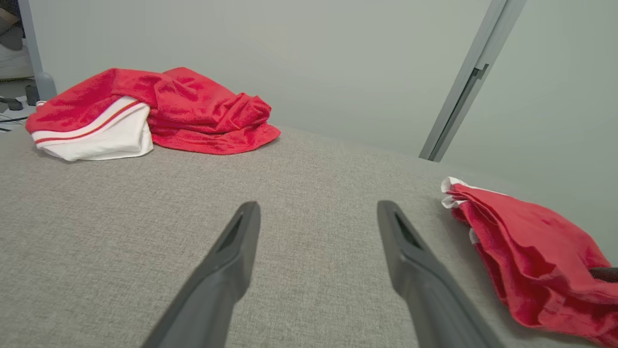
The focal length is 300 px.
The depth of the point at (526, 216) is 25.5 centimetres.
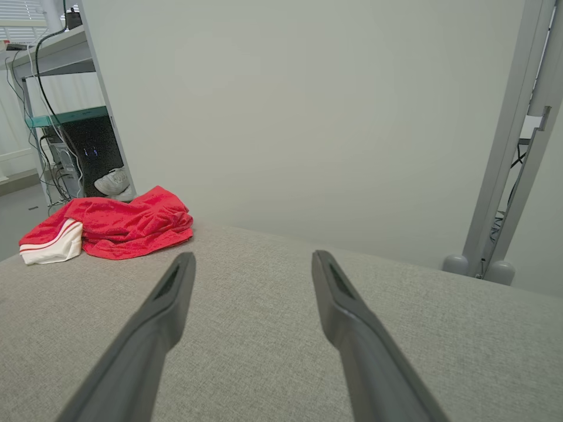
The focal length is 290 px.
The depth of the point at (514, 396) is 18.7 centimetres.
